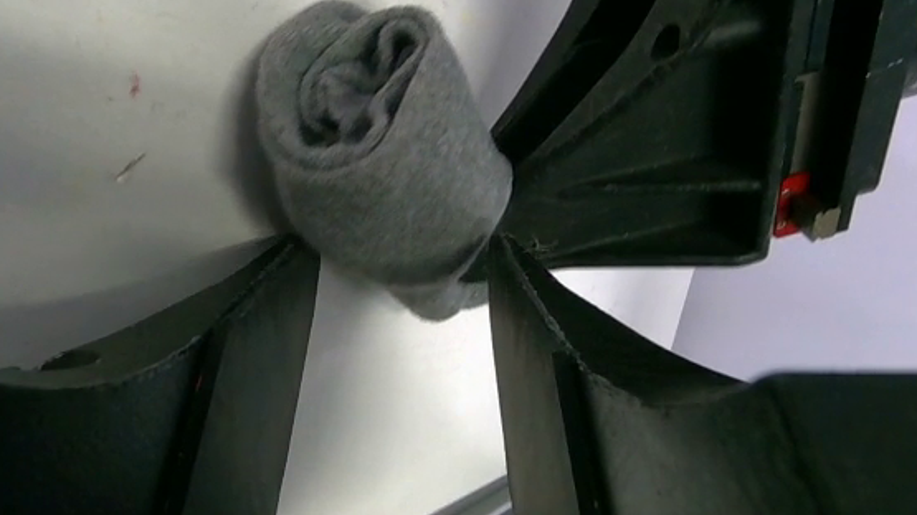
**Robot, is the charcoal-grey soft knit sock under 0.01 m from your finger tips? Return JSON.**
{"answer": false}

